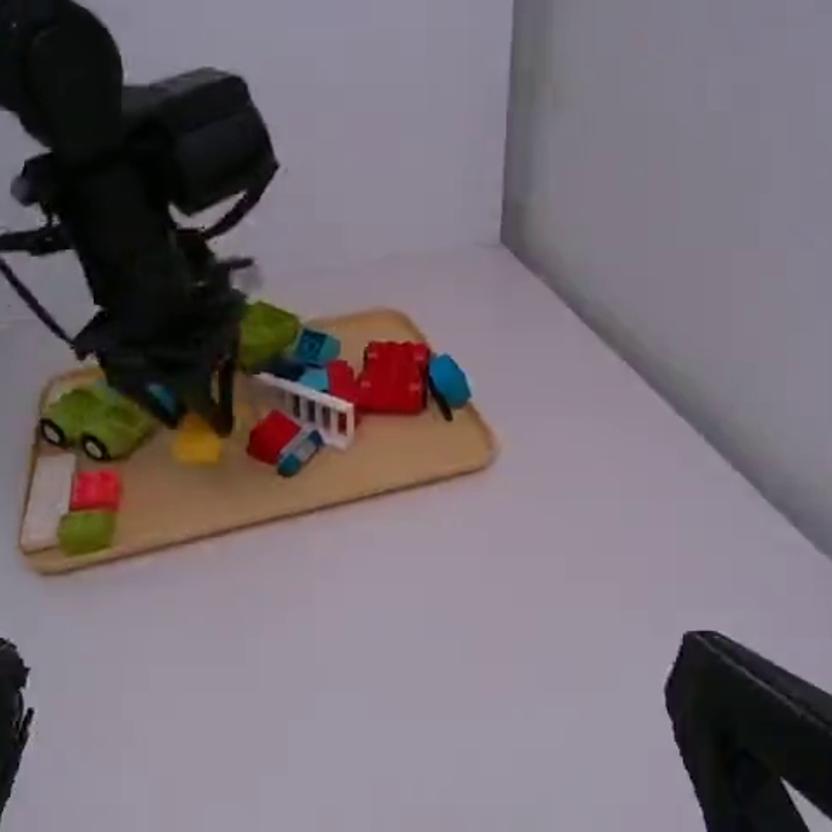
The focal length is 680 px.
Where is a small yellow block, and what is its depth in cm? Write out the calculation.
Location: (198, 446)
Edge pixels: (174, 439), (221, 439)
Size in the image = 221 - 174 = 47 px
True size ≈ 3.5 cm
Depth = focal length × true size / size in the image = 680 × 3.5 / 47 = 50.6 cm
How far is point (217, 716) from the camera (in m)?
0.396
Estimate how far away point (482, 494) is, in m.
0.524
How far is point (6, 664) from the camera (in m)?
0.091
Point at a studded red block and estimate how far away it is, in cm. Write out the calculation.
Location: (94, 486)
Edge pixels: (71, 490), (120, 490)
Size in the image = 120 - 71 = 49 px
True size ≈ 3.9 cm
Depth = focal length × true size / size in the image = 680 × 3.9 / 49 = 54.1 cm
